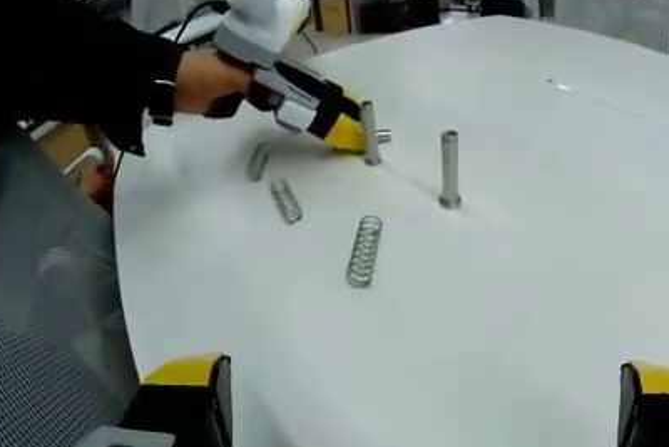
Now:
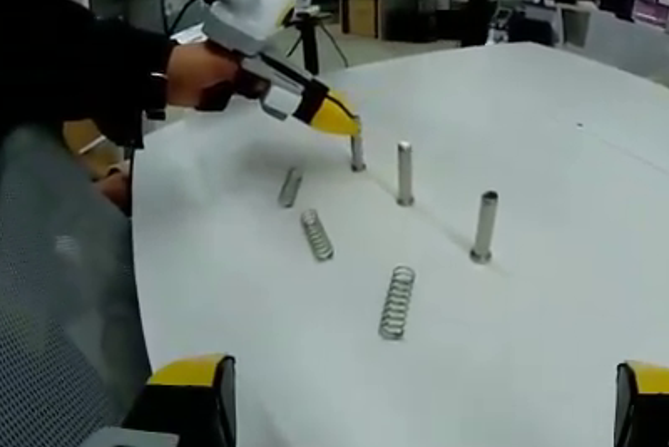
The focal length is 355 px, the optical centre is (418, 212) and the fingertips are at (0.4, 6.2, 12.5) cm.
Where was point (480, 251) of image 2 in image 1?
[449, 197]
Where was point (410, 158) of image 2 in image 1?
[373, 113]
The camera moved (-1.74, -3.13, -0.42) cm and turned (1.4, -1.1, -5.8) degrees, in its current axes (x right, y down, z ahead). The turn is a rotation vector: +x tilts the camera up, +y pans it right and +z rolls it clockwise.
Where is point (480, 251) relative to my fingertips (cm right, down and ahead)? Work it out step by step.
In image 1: (449, 197)
Lens distortion: small
Without the rotation = (449, 197) rotated by (-1.4, 1.1, 5.8) degrees = (457, 209)
Shift in y = 209 − 251 = -42 px
Pixels from centre = 209 − 212 = -3 px
Depth = (focal length × move down − pixels from centre × move ahead) / shift = (355 × (-3.13) − (-3) × (-0.42)) / (-42) = (-1111.15 − 1.26) / (-42) = -1112.41 / (-42) = 26.5 cm
Right of the camera = (x − centre x) × depth / focal length = (480 − 418) × 26.5 / 355 = 4.6 cm
Down from the camera = (y − centre y) × depth / focal length = (251 − 212) × 26.5 / 355 = 2.9 cm
Offset = (right, down, depth) − fingertips = (4.6, 2.9, 26.5) − (0.4, 6.2, 12.5) = (4.2, -3.3, 14.0) cm
Would the fingertips close on that exact spot? no
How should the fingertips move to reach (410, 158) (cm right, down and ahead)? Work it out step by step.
In image 1: (373, 113)
Lens distortion: small
Without the rotation = (373, 113) rotated by (-1.4, 1.1, 5.8) degrees = (390, 119)
Shift in y = 119 − 158 = -39 px
Pixels from centre = 119 − 212 = -93 px
Depth = (focal length × move down − pixels from centre × move ahead) / shift = (355 × (-3.13) − (-93) × (-0.42)) / (-39) = (-1111.15 − 39.06) / (-39) = -1150.21 / (-39) = 29.5 cm
Right of the camera = (x − centre x) × depth / focal length = (410 − 418) × 29.5 / 355 = -0.7 cm
Down from the camera = (y − centre y) × depth / focal length = (158 − 212) × 29.5 / 355 = -4.5 cm
Offset = (right, down, depth) − fingertips = (-0.7, -4.5, 29.5) − (0.4, 6.2, 12.5) = (-1.1, -10.7, 17.0) cm
Would the fingertips close on that exact spot? no
